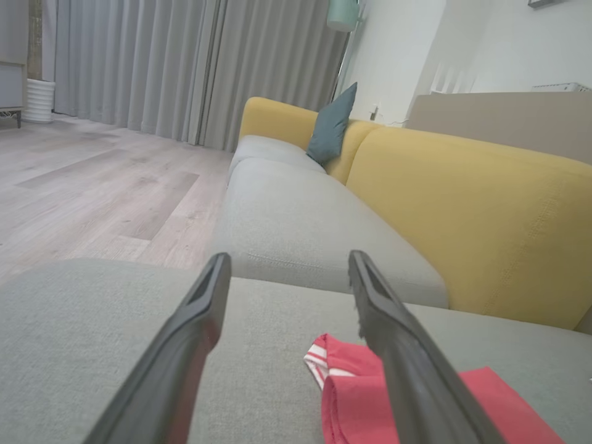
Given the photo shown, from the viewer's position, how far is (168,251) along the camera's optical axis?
3.789 feet

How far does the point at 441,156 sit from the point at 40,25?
10.937 ft

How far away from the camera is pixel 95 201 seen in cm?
141.2

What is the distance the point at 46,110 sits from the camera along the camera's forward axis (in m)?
2.602

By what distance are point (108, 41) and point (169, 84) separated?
71.5cm

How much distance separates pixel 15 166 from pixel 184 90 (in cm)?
214.6

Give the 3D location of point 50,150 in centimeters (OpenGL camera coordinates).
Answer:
(-165.3, 48.6, -195.7)

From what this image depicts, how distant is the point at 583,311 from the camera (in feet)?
2.312

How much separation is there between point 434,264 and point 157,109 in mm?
3477

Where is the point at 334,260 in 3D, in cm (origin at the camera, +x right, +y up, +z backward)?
(8.3, -8.3, -65.2)

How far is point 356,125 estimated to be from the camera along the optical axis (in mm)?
1830

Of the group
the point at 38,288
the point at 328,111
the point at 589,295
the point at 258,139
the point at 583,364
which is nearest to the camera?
the point at 38,288

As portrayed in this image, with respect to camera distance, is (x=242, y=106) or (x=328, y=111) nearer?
(x=328, y=111)

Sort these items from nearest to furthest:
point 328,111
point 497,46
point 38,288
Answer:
point 38,288, point 497,46, point 328,111

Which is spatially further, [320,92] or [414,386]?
[320,92]

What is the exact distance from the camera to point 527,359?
0.409 m

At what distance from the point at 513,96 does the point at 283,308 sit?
1.230m

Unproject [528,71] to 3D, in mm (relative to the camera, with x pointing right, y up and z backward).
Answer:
(1058, 686, -1387)

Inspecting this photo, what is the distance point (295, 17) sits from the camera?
3271mm

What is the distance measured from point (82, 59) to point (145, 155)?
166.6cm

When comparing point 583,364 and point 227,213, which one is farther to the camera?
point 227,213

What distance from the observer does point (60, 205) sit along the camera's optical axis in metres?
1.282

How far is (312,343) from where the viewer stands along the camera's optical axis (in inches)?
12.27
